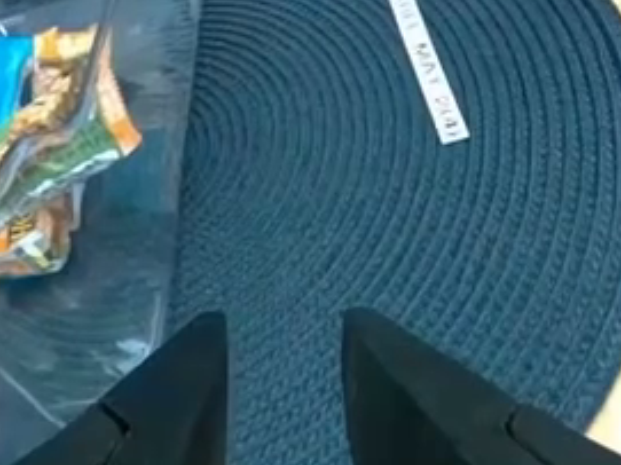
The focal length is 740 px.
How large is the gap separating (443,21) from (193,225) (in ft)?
0.423

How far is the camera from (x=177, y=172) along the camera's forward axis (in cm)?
29.2

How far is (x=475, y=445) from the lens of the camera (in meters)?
0.068

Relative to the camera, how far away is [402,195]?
25.9 cm

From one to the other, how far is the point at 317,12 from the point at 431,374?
0.873ft

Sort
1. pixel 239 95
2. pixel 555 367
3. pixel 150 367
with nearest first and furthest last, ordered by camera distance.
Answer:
pixel 150 367 → pixel 555 367 → pixel 239 95

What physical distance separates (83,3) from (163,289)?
0.192m

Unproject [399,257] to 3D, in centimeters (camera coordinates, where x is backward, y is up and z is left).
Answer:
(-24.6, -0.8, -2.8)

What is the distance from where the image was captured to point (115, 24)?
0.360 meters

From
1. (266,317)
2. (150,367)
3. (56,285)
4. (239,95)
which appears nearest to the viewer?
(150,367)

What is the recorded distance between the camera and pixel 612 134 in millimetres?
252

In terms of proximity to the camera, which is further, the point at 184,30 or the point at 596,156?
the point at 184,30

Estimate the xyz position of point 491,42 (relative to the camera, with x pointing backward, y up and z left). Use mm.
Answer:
(-290, 72, -68)

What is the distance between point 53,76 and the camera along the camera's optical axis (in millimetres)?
314

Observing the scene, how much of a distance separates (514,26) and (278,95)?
9.4 cm

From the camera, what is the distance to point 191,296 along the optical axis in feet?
0.847

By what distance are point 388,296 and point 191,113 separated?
127 mm

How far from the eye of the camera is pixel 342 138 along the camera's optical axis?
28.1 cm

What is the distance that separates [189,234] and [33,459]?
0.699ft

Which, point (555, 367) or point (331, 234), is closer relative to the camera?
point (555, 367)

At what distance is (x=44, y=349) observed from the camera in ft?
0.854

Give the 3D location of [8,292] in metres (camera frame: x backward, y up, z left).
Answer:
(-0.272, -0.023, 0.116)
